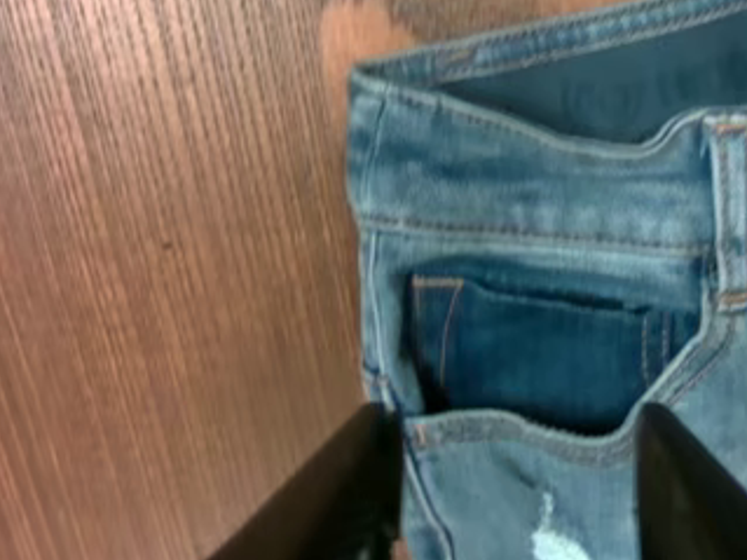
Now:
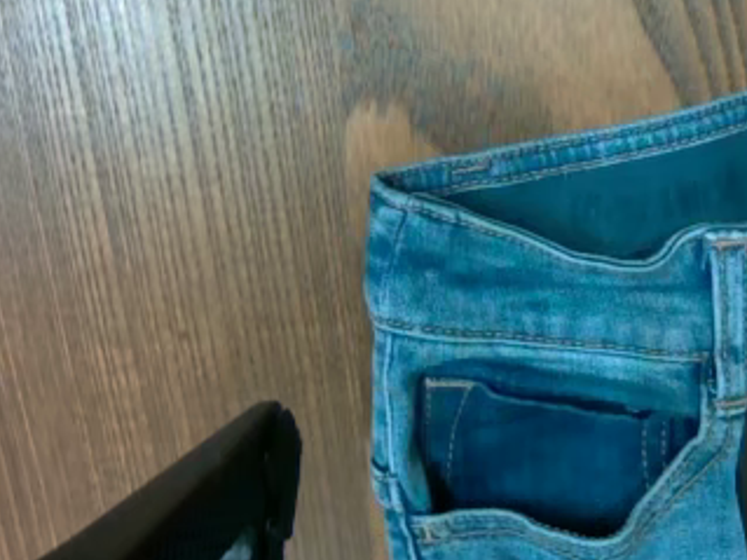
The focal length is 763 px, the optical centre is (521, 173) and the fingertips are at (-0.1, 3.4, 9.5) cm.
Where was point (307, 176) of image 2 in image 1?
[284, 75]
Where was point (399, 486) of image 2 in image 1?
[390, 388]
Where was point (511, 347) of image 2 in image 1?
[501, 243]
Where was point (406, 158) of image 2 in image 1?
[385, 49]
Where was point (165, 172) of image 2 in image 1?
[136, 75]
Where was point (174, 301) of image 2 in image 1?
[155, 210]
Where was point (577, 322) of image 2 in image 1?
[569, 214]
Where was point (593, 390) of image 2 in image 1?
[588, 286]
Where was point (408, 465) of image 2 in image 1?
[399, 366]
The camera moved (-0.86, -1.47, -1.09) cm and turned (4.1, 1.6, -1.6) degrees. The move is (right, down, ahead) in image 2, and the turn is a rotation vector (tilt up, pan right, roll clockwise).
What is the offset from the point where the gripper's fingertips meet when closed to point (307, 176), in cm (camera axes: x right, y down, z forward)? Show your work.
Same point in image 1: (284, 75)
Lens distortion: small
Corrected for the turn = (284, 75) rotated by (-4.1, -1.6, 1.6) degrees = (264, 123)
Parallax in y = 123 - 176 = -53 px
Pixels from centre = 123 - 173 = -50 px
Depth = (focal length · move down - pixels from centre · move ahead) / parallax = (763 · (-1.47) - (-50) · (-1.09)) / (-53) = (-1121.61 - 54.5) / (-53) = -1176.11 / (-53) = 22.2 cm
Right of the camera = (x - centre x) · depth / focal length = (307 - 521) · 22.2 / 763 = -6.2 cm
Down from the camera = (y - centre y) · depth / focal length = (176 - 173) · 22.2 / 763 = 0.1 cm
From the fingertips = (right, down, depth) - fingertips = (-6.2, 0.1, 22.2) - (-0.1, 3.4, 9.5) = (-6.1, -3.3, 12.7) cm
Between the fingers? no
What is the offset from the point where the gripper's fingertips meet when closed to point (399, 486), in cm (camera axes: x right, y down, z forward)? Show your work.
Same point in image 1: (390, 388)
Lens distortion: small
Corrected for the turn = (390, 388) rotated by (-4.1, -1.6, 1.6) degrees = (358, 445)
Parallax in x = 358 - 399 = -41 px
Pixels from centre = 358 - 521 = -163 px
Depth = (focal length · move right - pixels from centre · move ahead) / parallax = (763 · (-0.86) - (-163) · (-1.09)) / (-41) = (-656.18 - 177.67) / (-41) = -833.85 / (-41) = 20.3 cm
Right of the camera = (x - centre x) · depth / focal length = (399 - 521) · 20.3 / 763 = -3.2 cm
Down from the camera = (y - centre y) · depth / focal length = (486 - 173) · 20.3 / 763 = 8.3 cm
From the fingertips = (right, down, depth) - fingertips = (-3.2, 8.3, 20.3) - (-0.1, 3.4, 9.5) = (-3.1, 4.9, 10.8) cm
Between the fingers? no
